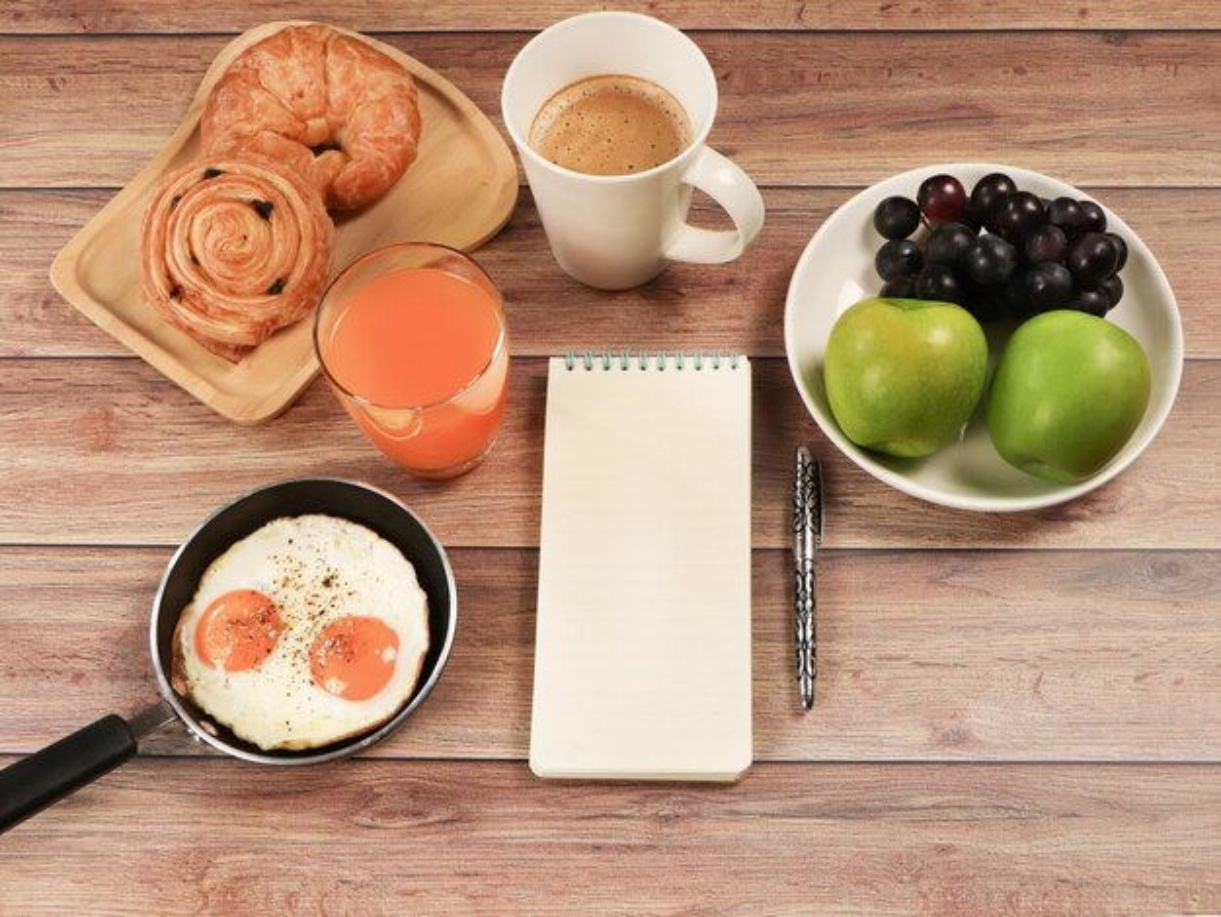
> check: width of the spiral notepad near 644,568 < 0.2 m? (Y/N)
Y
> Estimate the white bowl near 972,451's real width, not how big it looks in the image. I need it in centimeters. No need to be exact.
~19 cm
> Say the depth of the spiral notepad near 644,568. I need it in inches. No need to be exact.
~35 in
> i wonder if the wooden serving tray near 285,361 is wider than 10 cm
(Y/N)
Y
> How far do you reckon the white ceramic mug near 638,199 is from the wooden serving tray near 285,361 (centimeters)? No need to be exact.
~20 cm
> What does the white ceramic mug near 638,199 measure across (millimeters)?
~95 mm
